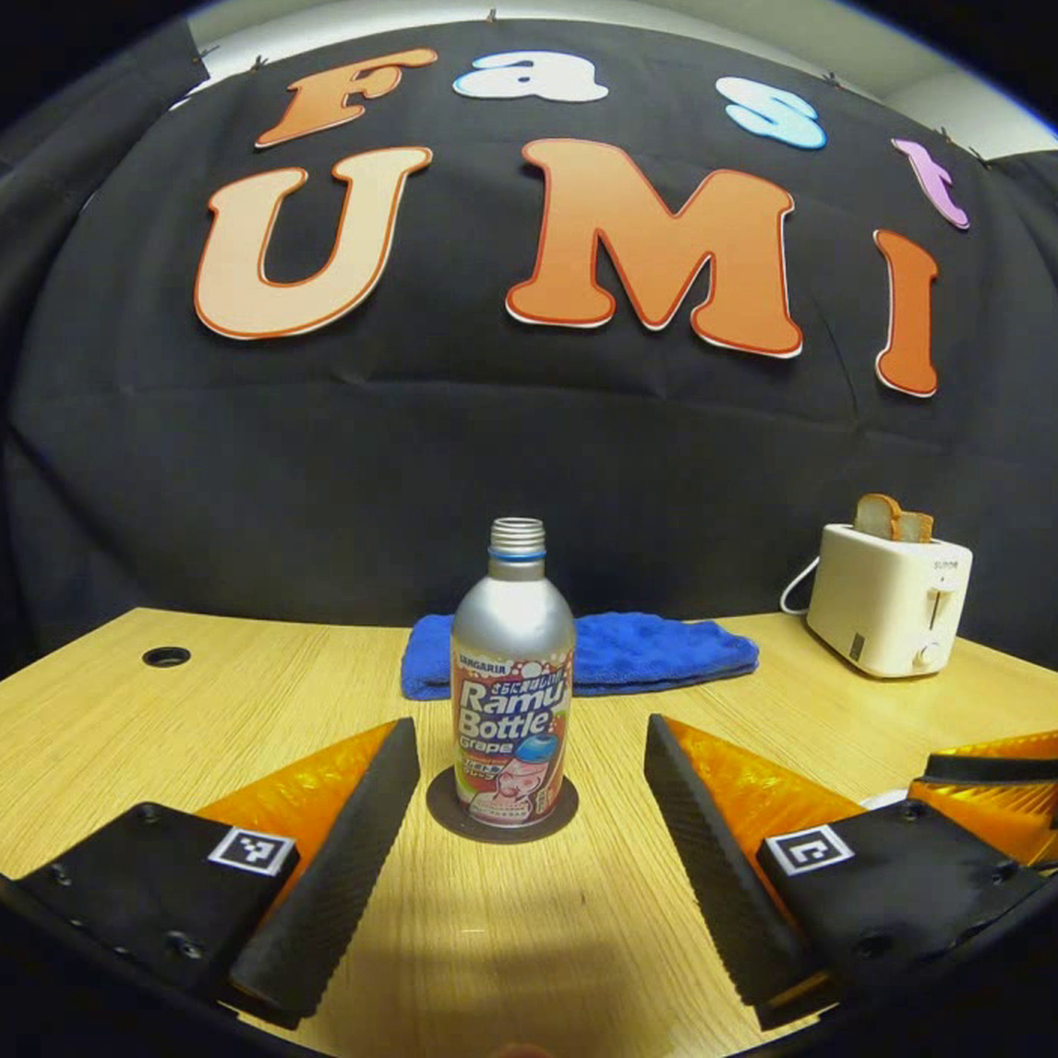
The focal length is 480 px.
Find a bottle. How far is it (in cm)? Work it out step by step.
Pixel: (512, 634)
Edge pixels: (450, 672), (572, 672)
Apparent size = 572 - 450 = 122 px
Physical size ≈ 5.5 cm
Depth = focal length × physical size / apparent size = 480 × 5.5 / 122 = 21.6 cm
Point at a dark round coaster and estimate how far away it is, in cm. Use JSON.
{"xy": [444, 804], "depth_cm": 23.5}
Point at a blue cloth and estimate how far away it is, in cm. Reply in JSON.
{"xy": [646, 653], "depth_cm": 42.8}
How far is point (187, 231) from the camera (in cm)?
40.1
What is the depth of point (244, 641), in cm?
43.9
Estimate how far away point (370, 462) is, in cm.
47.6
